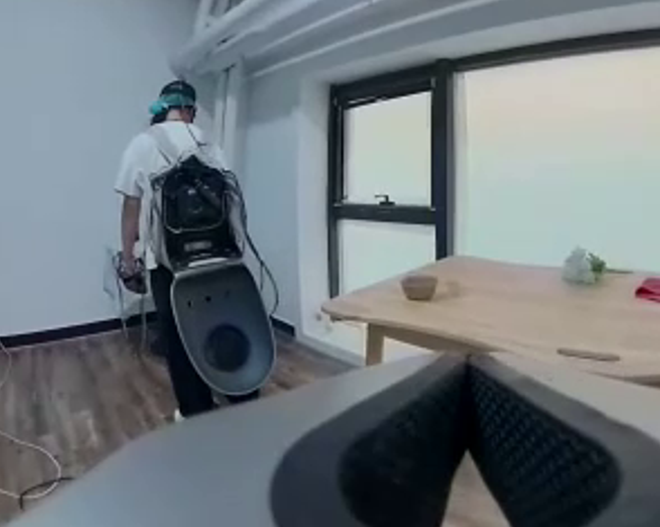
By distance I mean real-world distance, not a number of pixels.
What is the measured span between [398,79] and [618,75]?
1.272m

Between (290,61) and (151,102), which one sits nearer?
(290,61)

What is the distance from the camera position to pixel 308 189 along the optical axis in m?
2.306

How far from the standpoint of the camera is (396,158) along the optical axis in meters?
2.022

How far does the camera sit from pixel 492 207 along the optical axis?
161.5cm

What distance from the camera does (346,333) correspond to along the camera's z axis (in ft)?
7.958

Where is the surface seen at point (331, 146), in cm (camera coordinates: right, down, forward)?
(-2.0, -80.3, 233.1)

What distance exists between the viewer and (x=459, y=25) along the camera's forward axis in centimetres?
121.6

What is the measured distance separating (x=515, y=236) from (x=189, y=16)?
116.11 inches

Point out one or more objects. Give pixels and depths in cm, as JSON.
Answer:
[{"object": "table", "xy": [598, 326], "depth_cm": 61.2}, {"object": "bowl", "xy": [418, 283], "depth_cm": 96.8}]

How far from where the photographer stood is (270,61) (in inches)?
91.77

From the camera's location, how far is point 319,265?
2.468 m

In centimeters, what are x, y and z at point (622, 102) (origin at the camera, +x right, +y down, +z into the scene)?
(126.0, -68.4, 98.9)

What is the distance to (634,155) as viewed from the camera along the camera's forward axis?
1013 mm

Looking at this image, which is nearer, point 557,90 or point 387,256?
point 557,90

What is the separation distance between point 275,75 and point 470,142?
1560 millimetres

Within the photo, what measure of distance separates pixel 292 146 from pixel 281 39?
0.696 metres

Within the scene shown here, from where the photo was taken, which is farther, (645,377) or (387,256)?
(387,256)
